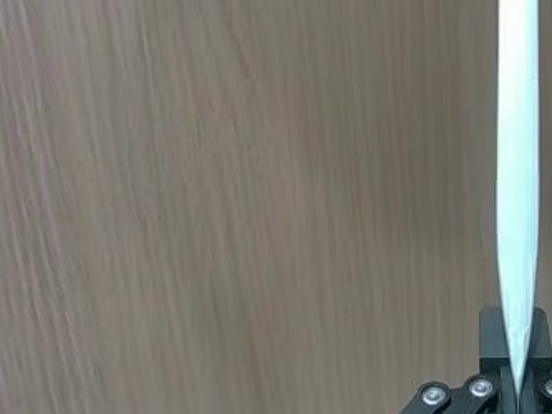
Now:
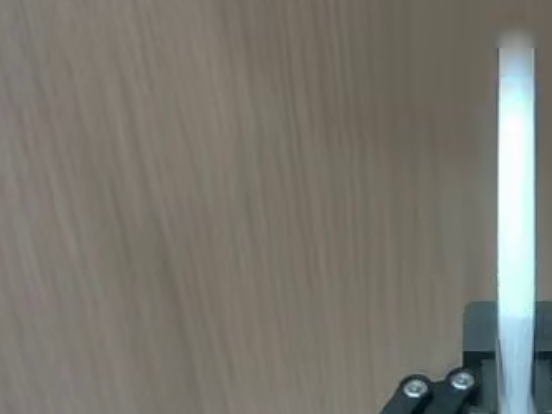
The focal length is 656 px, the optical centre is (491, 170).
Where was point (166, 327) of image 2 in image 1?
[251, 406]
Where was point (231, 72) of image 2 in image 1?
[311, 185]
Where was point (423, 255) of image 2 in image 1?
[470, 339]
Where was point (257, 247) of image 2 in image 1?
[328, 335]
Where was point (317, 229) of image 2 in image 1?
[378, 318]
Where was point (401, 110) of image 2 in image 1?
[452, 210]
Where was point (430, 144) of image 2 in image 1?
[477, 240]
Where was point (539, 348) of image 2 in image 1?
on the gripper
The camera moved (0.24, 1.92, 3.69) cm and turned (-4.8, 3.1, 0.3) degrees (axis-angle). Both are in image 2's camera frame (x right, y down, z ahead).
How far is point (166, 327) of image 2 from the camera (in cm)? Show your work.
Match in image 1: (251, 406)
Lens distortion: small
Without the rotation = (251, 406) rotated by (4.8, -3.1, -0.3) degrees = (218, 351)
Parallax in x = 218 − 166 = 52 px
Pixels from centre = 218 − 491 = -273 px
Depth = (focal length × move right − pixels from centre × move ahead) / parallax = (656 × 0.24 − (-273) × 3.69) / 52 = (157.44 − (-1007.37)) / 52 = 1164.81 / 52 = 22.4 cm
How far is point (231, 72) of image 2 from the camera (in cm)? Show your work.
Match in image 1: (311, 185)
Lens distortion: small
Without the rotation = (311, 185) rotated by (4.8, -3.1, -0.3) degrees = (272, 131)
Parallax in y = 131 − 72 = 59 px
Pixels from centre = 131 − 170 = -39 px
Depth = (focal length × move down − pixels from centre × move ahead) / parallax = (656 × 1.92 − (-39) × 3.69) / 59 = (1259.52 − (-143.91)) / 59 = 1403.43 / 59 = 23.8 cm
